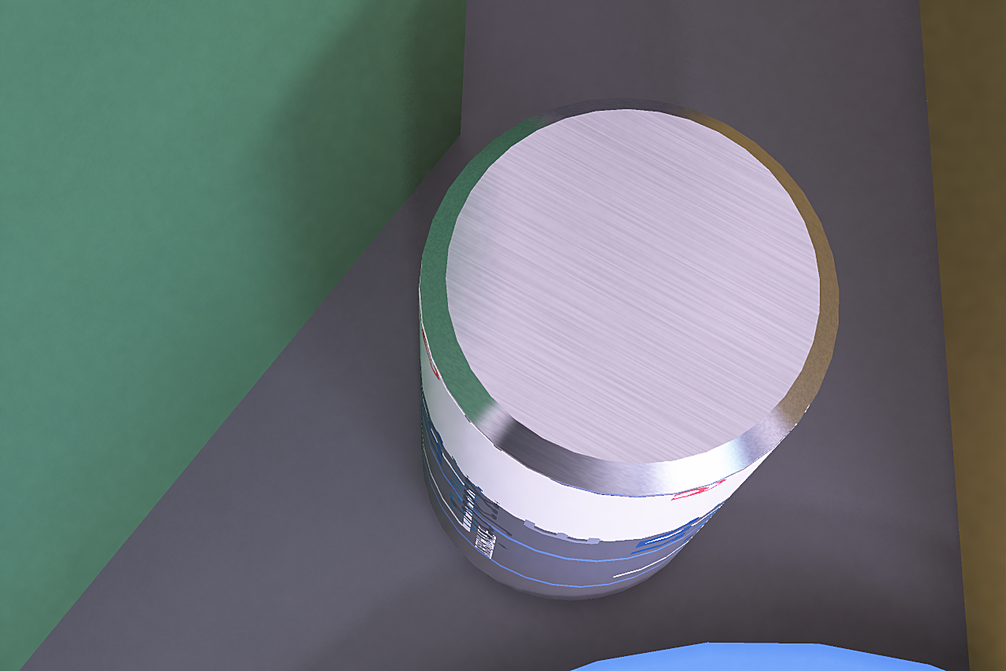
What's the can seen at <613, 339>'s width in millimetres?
64 mm
